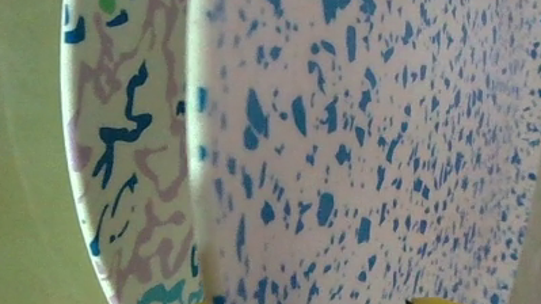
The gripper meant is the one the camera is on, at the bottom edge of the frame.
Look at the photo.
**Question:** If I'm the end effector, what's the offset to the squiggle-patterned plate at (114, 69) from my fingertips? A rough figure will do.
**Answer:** left 4 centimeters / up 3 centimeters / forward 2 centimeters

